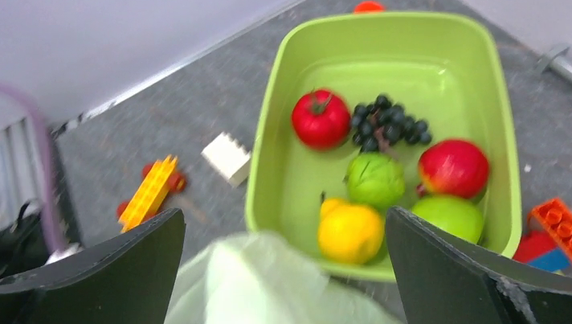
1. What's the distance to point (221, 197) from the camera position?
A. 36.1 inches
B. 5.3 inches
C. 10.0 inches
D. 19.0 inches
D.
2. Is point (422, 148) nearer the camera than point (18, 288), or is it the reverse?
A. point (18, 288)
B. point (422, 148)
A.
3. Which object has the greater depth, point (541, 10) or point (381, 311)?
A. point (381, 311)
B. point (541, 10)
B.
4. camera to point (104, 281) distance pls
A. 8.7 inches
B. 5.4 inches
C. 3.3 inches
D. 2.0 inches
C.
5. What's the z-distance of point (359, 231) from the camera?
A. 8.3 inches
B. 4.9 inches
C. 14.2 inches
C.
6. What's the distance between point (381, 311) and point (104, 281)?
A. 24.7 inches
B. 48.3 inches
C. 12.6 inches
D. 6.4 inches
C.
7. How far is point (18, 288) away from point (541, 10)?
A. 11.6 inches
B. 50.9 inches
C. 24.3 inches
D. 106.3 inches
C.
